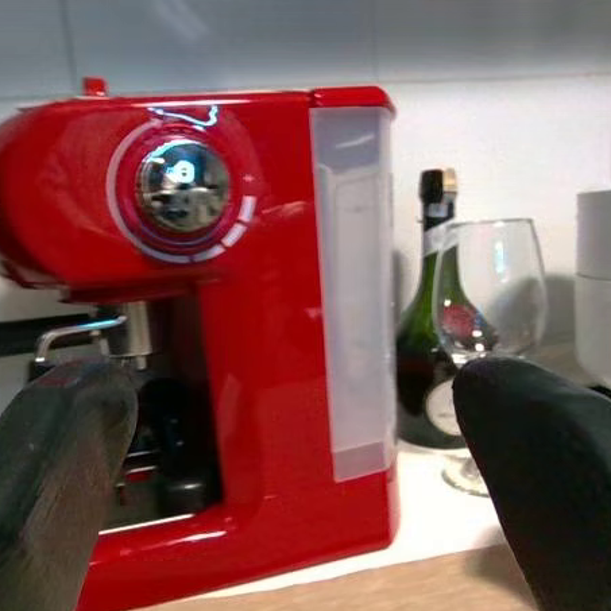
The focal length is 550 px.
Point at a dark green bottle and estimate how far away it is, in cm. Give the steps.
Pixel: (425, 367)
Opposite edges: (423, 172), (431, 447)
Span in the image = sqrt((431 - 423)**2 + (447 - 172)**2) = 275 px
Real span ~ 23.3 cm
Distance from the camera = focal length * real span / span in the image = 550 * 23.3 / 275 = 46.6 cm
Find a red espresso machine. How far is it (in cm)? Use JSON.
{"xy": [220, 219], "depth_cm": 27.2}
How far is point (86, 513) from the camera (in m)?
0.08
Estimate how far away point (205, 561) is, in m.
0.30
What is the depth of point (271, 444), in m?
0.30
